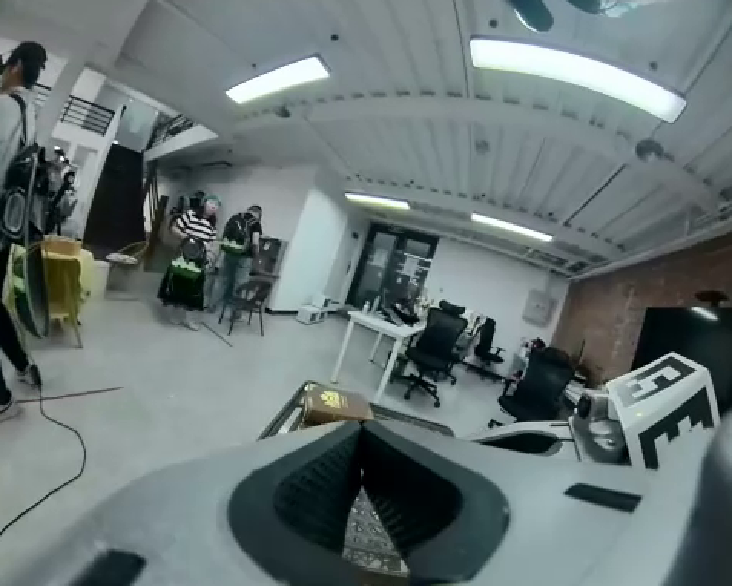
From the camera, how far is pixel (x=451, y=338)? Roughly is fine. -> About 273 cm
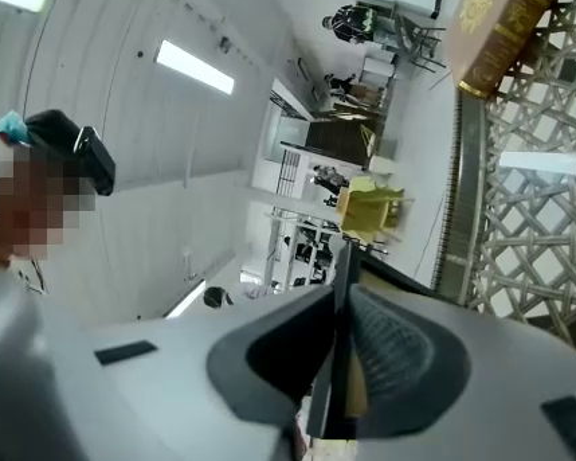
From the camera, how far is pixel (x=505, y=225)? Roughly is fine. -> About 12 cm
